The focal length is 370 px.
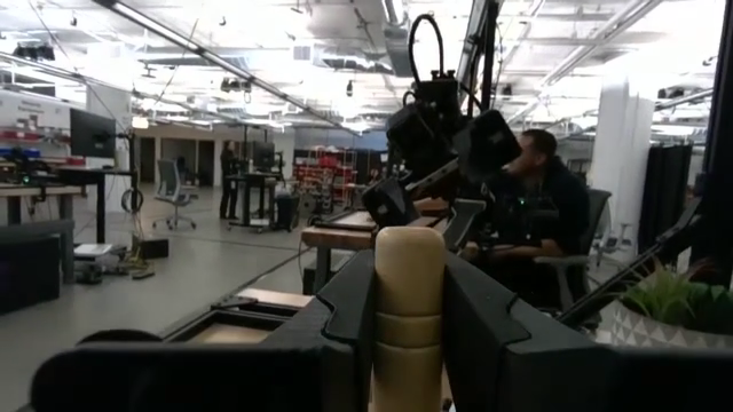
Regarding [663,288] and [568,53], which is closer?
[663,288]

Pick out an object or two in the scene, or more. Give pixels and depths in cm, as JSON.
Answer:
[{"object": "table", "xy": [340, 238], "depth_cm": 165.3}]

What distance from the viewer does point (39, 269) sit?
2.764 m

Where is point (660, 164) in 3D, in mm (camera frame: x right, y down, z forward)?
(3409, -527, 4286)

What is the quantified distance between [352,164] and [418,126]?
5.117 meters

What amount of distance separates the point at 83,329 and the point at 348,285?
314.5 cm

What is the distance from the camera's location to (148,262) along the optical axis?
3.939 metres

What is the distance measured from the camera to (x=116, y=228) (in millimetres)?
4296

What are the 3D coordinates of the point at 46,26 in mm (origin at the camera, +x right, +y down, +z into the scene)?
(-4188, -2369, 4766)

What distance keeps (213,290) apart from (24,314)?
1267mm

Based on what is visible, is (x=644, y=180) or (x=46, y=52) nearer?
(x=644, y=180)

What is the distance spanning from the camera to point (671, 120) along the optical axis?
4610 millimetres

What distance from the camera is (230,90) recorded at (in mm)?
5425

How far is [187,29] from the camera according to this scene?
15.039 ft

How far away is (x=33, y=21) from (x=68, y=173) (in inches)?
116.44

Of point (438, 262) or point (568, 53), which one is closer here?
point (438, 262)

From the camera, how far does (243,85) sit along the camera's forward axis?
5.428 meters

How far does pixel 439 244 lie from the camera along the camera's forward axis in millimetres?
90
